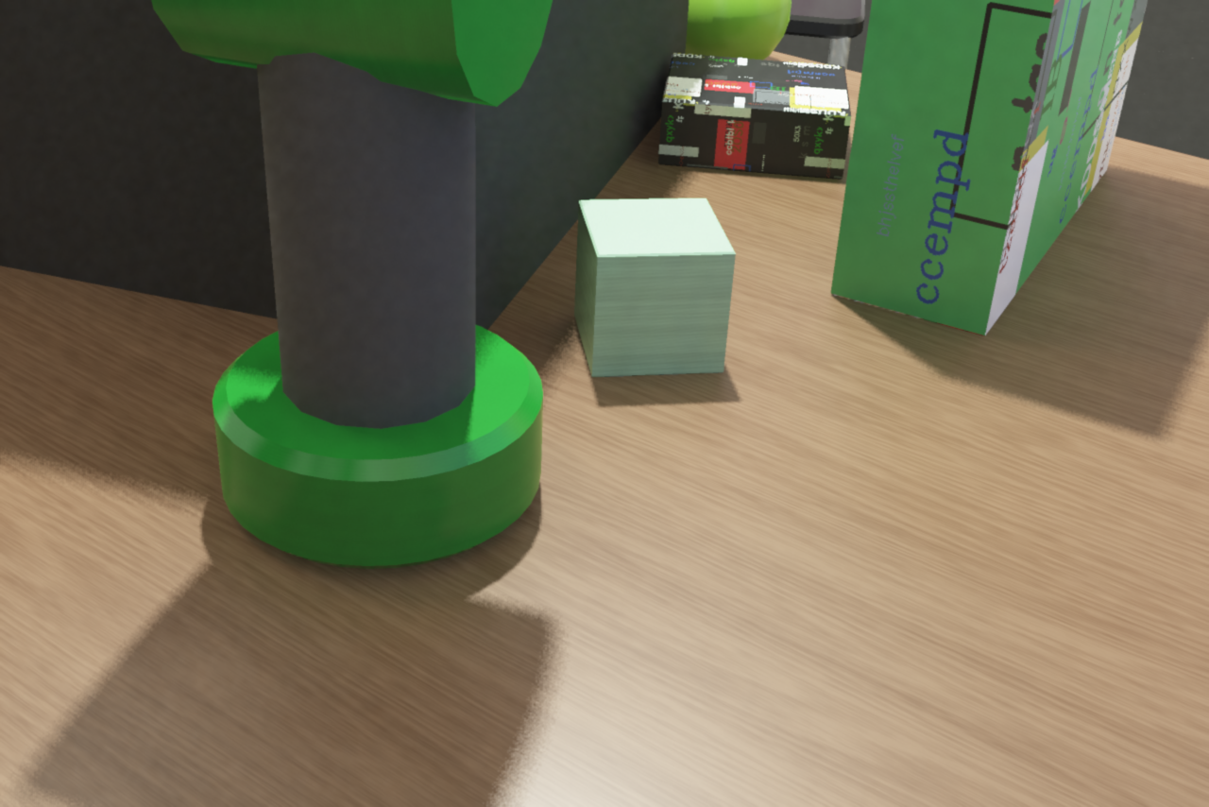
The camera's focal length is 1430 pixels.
Euclidean distance the surface at x=68, y=260 to the box at x=755, y=116 (centimetres): 29.3
depth at the box at x=755, y=116 (centimetres): 63.0
the block at x=653, y=286 observed depth (centimetres): 46.4
Euclidean the block at x=653, y=286–the surface at x=105, y=188 (centimetres): 19.6
